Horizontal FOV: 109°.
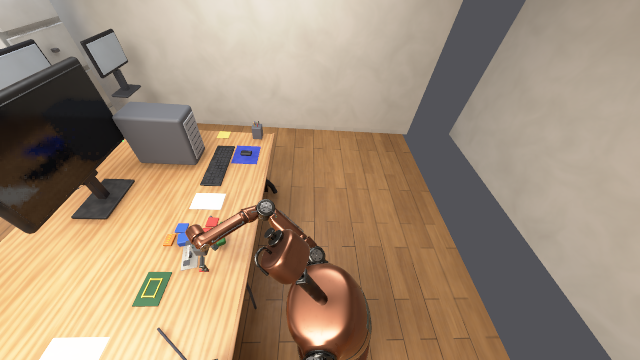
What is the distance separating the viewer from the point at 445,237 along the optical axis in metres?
2.53

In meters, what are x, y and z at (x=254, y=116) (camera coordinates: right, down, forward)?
(-1.023, -0.992, 3.582)

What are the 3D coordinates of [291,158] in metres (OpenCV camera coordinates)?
(-0.402, -0.303, 3.234)

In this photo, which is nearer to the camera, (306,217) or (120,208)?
(120,208)

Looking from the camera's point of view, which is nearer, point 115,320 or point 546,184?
point 115,320

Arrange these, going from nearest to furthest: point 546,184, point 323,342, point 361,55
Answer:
point 323,342, point 546,184, point 361,55

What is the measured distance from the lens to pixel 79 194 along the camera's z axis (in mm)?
1640

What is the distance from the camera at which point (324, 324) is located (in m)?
0.97

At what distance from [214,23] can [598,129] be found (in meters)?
3.98

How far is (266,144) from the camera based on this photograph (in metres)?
2.21

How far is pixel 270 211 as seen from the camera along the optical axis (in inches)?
49.14

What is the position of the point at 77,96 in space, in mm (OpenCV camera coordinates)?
(-1429, -492, 1351)

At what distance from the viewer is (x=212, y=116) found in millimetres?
3561

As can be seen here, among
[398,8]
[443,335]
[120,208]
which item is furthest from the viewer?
[398,8]

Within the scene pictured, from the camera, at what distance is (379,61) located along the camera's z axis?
305.3cm

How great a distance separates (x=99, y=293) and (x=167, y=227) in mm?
446

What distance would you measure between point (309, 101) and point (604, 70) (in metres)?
2.99

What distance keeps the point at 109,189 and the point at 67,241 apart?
1.321 ft

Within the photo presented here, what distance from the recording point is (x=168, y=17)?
2641 mm

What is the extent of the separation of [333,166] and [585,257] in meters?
2.61

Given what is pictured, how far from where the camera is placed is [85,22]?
2652 mm

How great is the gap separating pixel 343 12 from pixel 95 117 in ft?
8.49
